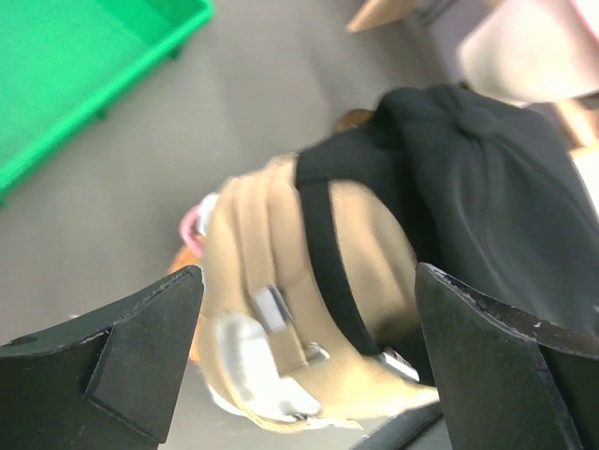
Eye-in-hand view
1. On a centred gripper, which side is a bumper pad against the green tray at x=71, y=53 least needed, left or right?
right
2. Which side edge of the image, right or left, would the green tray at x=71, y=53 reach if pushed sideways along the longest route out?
right
